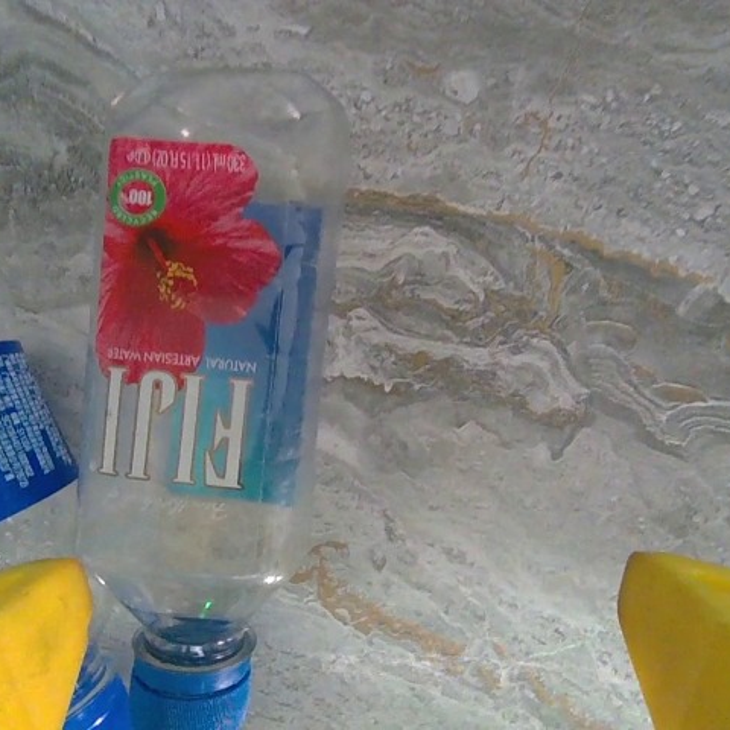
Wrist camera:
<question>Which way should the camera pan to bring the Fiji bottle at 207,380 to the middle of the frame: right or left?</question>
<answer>left</answer>
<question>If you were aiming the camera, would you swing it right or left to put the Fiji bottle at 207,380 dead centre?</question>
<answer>left</answer>
